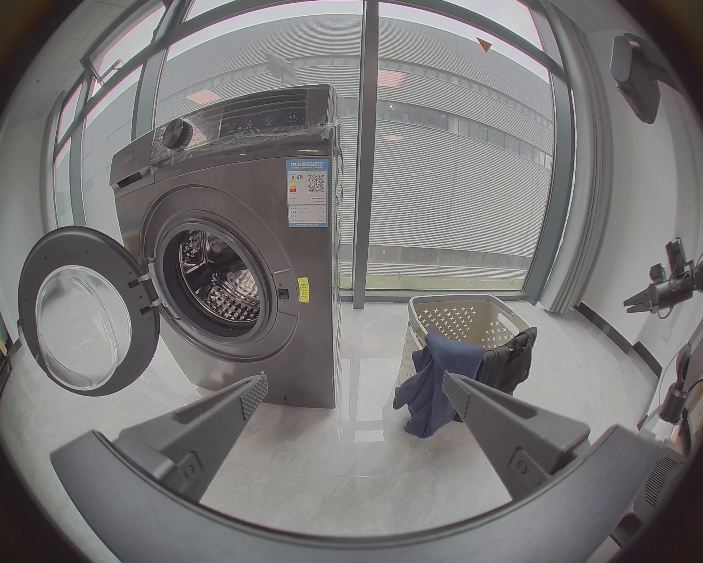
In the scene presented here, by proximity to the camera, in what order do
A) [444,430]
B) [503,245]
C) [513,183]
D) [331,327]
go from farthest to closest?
[503,245] > [513,183] > [444,430] > [331,327]

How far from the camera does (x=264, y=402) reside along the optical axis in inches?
22.84

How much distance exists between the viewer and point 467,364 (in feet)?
1.20

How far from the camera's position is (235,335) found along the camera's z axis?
0.44 metres

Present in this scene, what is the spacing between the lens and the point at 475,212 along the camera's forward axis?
105.2cm

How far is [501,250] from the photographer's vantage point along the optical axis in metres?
1.18

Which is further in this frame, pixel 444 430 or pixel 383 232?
pixel 383 232

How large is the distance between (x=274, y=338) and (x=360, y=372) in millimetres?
450

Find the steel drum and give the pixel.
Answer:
(216, 282)

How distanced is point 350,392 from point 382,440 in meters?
0.21

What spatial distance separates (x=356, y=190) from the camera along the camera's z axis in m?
0.88

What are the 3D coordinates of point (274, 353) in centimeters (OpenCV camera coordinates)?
(-19.4, 18.5, 44.9)

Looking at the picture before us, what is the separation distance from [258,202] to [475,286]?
59.84 inches

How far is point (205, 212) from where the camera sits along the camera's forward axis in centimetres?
30.1

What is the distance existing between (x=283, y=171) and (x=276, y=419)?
709mm

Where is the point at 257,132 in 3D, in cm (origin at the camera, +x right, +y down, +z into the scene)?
(-14.2, -22.9, 22.8)

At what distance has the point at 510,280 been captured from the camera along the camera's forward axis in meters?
1.30
